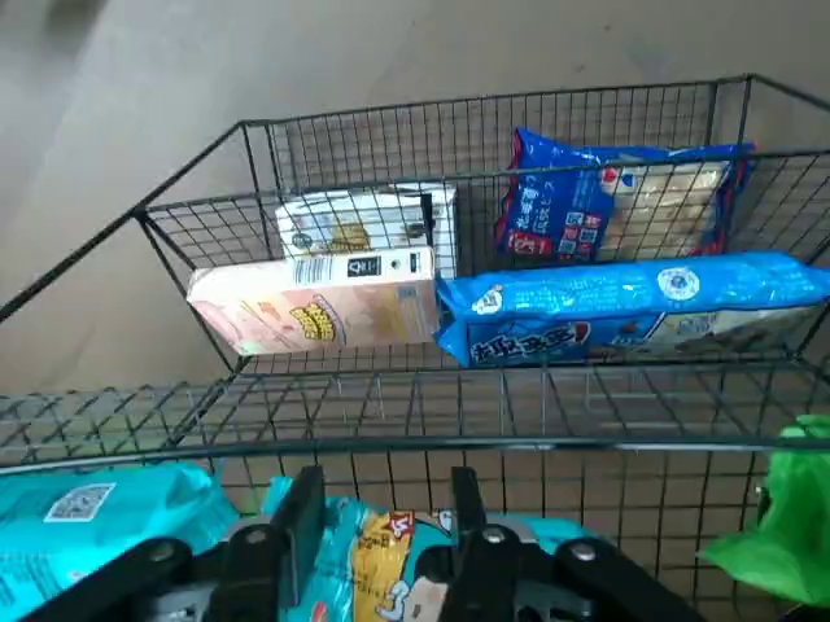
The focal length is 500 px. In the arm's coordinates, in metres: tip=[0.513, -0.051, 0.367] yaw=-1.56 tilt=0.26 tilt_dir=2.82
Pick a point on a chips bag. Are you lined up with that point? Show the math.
Chips bag: at (378, 565)
Going straight down, the gripper lands at: (427, 303)
Error right in the image ~ -0.002 m
Error up in the image ~ -0.018 m
Image right, in the arm's axes = (cos(yaw), sin(yaw)) = (cos(-1.56), sin(-1.56)) = (0.011, -1.000)
Image up, in the arm's axes = (-sin(yaw), cos(yaw)) = (1.000, 0.011)
Move = error right * image right + error up * image up = -0.002 * (0.011, -1.000) + (-0.018) * (1.000, 0.011) = (-0.018, 0.002) m
New position = tip + move = (0.513, -0.051) + (-0.018, 0.002) = (0.495, -0.049) m
Distance to move = sqrt((-0.018)**2 + 0.002**2) = 0.018 m
Lined up (within 0.02 m)? 0.018 < 0.02, so yes
